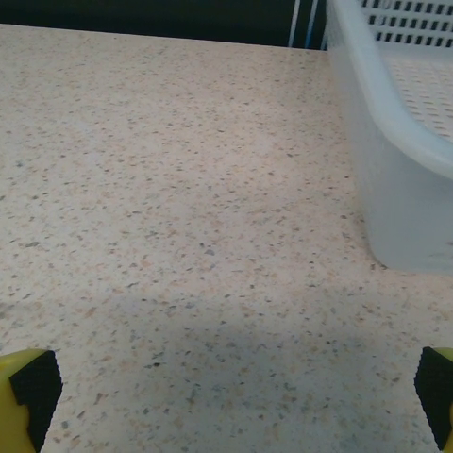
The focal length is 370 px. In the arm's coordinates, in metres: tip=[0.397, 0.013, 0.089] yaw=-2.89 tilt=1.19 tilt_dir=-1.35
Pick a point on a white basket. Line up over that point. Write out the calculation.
White basket: pixel (434, 75)
Going straight down, the gripper lands at: (222, 440)
Error right in the image ≈ 0.200 m
Error up in the image ≈ 0.312 m
Image right, in the arm's axes = (cos(yaw), sin(yaw)) = (cos(-2.89), sin(-2.89)) = (-0.969, -0.249)
Image up, in the arm's axes = (-sin(yaw), cos(yaw)) = (0.249, -0.969)
Move = error right × image right + error up × image up = 0.200 × (-0.969, -0.249) + 0.312 × (0.249, -0.969) = (-0.116, -0.352) m
New position = tip + move = (0.397, 0.013) + (-0.116, -0.352) = (0.281, -0.339) m
Distance to move = √((-0.116)² + (-0.352)²) = 0.371 m
Already lined up (within 0.02 m)? 0.371 ≥ 0.02, so no
